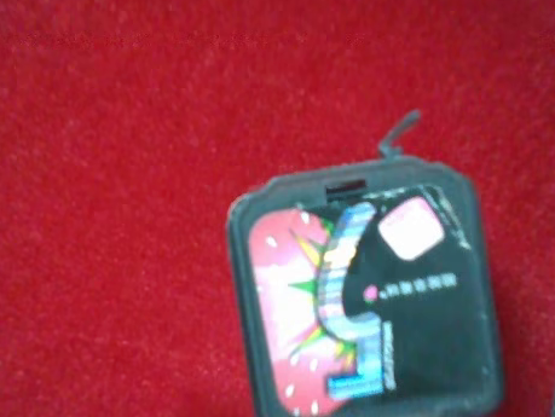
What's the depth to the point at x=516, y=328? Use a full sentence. The estimated depth of the point at x=516, y=328 from the camera is 7.8 inches.
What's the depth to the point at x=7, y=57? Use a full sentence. The estimated depth of the point at x=7, y=57 from the camera is 7.7 inches.
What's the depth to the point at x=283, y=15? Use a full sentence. The estimated depth of the point at x=283, y=15 from the camera is 7.7 inches.
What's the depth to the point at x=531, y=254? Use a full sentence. The estimated depth of the point at x=531, y=254 from the camera is 7.8 inches.
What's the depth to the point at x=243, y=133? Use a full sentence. The estimated depth of the point at x=243, y=133 from the camera is 7.7 inches.
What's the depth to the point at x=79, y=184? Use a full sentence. The estimated depth of the point at x=79, y=184 from the camera is 7.7 inches.
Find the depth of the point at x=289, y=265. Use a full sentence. The z-distance from the camera to the point at x=289, y=265 is 4.7 inches.
